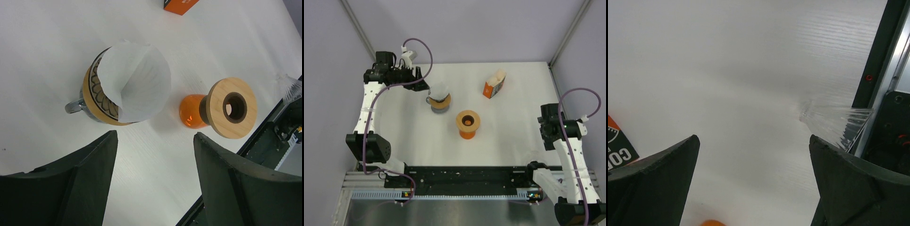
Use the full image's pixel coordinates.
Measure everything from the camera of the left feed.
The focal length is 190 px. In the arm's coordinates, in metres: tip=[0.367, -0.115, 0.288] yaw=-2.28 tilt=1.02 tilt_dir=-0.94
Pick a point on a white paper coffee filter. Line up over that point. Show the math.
White paper coffee filter: at (136, 77)
Going straight down, the gripper lands at: (111, 134)
Gap right in the picture ≈ 0.021 m
Gap up in the picture ≈ 0.091 m
Picture right, in the arm's axes = (cos(yaw), sin(yaw)) = (cos(-2.28), sin(-2.28)) = (-0.651, -0.759)
Picture up, in the arm's axes = (-sin(yaw), cos(yaw)) = (0.759, -0.651)
Move = gap right × picture right + gap up × picture up = 0.021 × (-0.651, -0.759) + 0.091 × (0.759, -0.651) = (0.055, -0.075) m
Goal = tip + move = (0.367, -0.115) + (0.055, -0.075) = (0.422, -0.190) m
Length of the move = √(0.055² + (-0.075)²) = 0.093 m
Already lined up (within 0.02 m)? 0.093 ≥ 0.02, so no
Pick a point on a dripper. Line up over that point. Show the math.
Dripper: at (96, 106)
Going straight down, the gripper lands at: (111, 134)
Gap right in the picture ≈ -0.040 m
Gap up in the picture ≈ 0.038 m
Picture right, in the arm's axes = (cos(yaw), sin(yaw)) = (cos(-2.28), sin(-2.28)) = (-0.651, -0.759)
Picture up, in the arm's axes = (-sin(yaw), cos(yaw)) = (0.759, -0.651)
Move = gap right × picture right + gap up × picture up = -0.040 × (-0.651, -0.759) + 0.038 × (0.759, -0.651) = (0.055, 0.006) m
Goal = tip + move = (0.367, -0.115) + (0.055, 0.006) = (0.422, -0.109) m
Length of the move = √(0.055² + 0.006²) = 0.055 m
Already lined up (within 0.02 m)? 0.055 ≥ 0.02, so no
